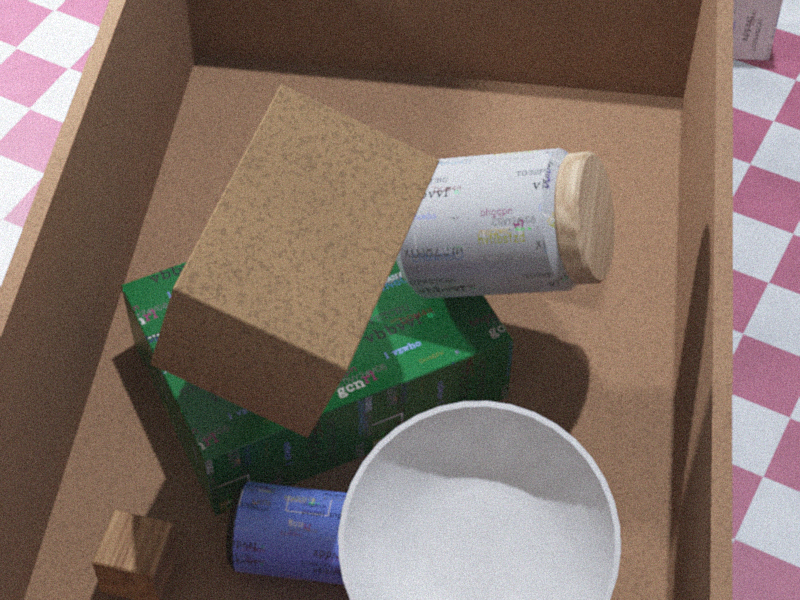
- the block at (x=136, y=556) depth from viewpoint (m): 0.896
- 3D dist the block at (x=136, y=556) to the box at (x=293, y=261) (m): 0.220
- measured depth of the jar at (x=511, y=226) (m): 0.896
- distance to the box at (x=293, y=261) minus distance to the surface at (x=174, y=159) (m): -0.351
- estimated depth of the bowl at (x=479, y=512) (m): 0.882
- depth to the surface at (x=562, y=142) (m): 1.154
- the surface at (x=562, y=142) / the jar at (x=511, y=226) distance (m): 0.275
